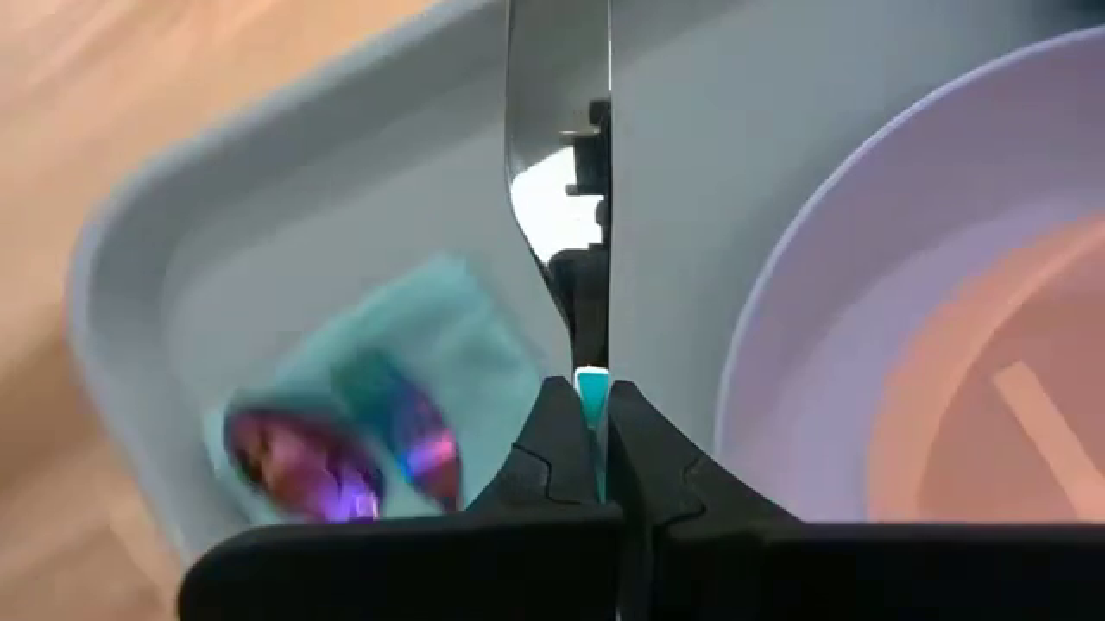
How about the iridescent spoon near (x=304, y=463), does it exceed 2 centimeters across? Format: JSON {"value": true}
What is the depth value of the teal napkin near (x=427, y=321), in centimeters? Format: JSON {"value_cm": 20.7}
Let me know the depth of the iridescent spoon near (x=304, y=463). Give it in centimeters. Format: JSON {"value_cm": 21.1}
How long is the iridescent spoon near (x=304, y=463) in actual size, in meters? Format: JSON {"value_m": 0.062}
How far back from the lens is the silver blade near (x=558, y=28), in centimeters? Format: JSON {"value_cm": 10.6}
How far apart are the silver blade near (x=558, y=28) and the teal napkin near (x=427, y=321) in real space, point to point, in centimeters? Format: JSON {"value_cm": 12.5}
